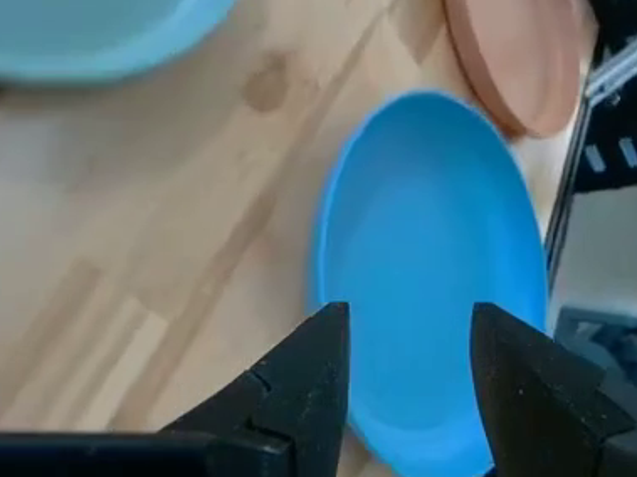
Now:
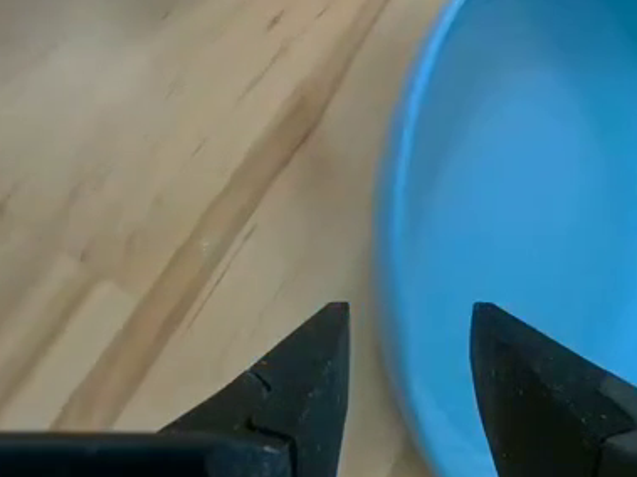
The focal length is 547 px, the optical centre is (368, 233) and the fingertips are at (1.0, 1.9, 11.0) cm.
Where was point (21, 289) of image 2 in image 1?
[108, 318]
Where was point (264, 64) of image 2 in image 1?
[237, 181]
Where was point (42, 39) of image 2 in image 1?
[118, 177]
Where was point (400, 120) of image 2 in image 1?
[321, 208]
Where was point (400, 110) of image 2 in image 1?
[320, 202]
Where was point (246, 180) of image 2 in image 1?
[229, 250]
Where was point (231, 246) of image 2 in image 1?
[221, 291]
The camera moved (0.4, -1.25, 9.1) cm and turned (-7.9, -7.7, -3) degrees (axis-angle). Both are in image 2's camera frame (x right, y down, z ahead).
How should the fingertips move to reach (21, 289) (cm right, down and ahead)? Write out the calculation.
In image 1: (108, 318)
Lens distortion: small
With the camera's turn undone = (108, 318) rotated by (7.9, 7.7, 3) degrees = (193, 228)
Parallax in x = 193 - 21 = 172 px
Pixels from centre = 193 - 368 = -175 px
Depth = (focal length * move right - pixels from centre * move ahead) / parallax = (547 * 0.4 - (-175) * 9.1) / 172 = (218.8 - (-1592.5)) / 172 = 1811.3 / 172 = 10.5 cm
Right of the camera = (x - centre x) * depth / focal length = (21 - 368) * 10.5 / 547 = -6.7 cm
Down from the camera = (y - centre y) * depth / focal length = (289 - 233) * 10.5 / 547 = 1.1 cm
Offset = (right, down, depth) - fingertips = (-6.7, 1.1, 10.5) - (1.0, 1.9, 11.0) = (-7.7, -0.8, -0.5) cm
Would closing now pinch that exact spot? no
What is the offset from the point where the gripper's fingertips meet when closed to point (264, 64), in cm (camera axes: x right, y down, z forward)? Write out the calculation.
In image 1: (237, 181)
Lens distortion: small
With the camera's turn undone = (237, 181) rotated by (7.9, 7.7, 3) degrees = (316, 100)
Parallax in x = 316 - 264 = 52 px
Pixels from centre = 316 - 368 = -52 px
Depth = (focal length * move right - pixels from centre * move ahead) / parallax = (547 * 0.4 - (-52) * 9.1) / 52 = (218.8 - (-473.2)) / 52 = 692 / 52 = 13.3 cm
Right of the camera = (x - centre x) * depth / focal length = (264 - 368) * 13.3 / 547 = -2.5 cm
Down from the camera = (y - centre y) * depth / focal length = (64 - 233) * 13.3 / 547 = -4.1 cm
Offset = (right, down, depth) - fingertips = (-2.5, -4.1, 13.3) - (1.0, 1.9, 11.0) = (-3.5, -6.0, 2.3) cm
Would closing now pinch that exact spot? no
